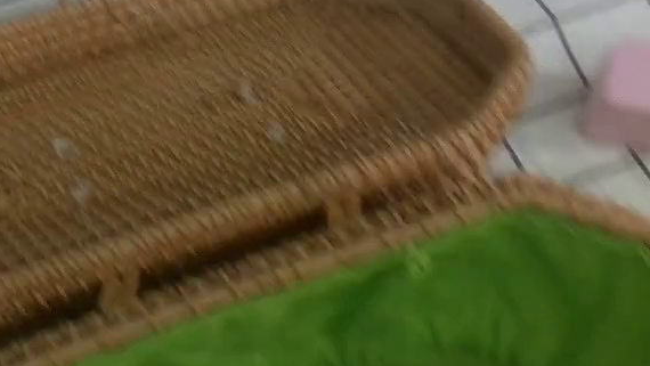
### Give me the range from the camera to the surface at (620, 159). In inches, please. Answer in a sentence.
The camera is separated from the surface at (620, 159) by 18.3 in.

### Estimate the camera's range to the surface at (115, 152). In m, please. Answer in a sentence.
From the lens, the surface at (115, 152) is about 0.397 m away.

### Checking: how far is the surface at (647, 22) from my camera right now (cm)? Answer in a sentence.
The depth of the surface at (647, 22) is 50.5 cm.

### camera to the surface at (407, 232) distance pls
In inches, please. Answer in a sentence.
In camera coordinates, the surface at (407, 232) has a depth of 12.0 in.

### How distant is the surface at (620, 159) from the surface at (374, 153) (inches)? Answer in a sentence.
As the crow flies, the surface at (374, 153) to the surface at (620, 159) is 5.4 in.

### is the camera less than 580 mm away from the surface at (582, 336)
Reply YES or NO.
YES

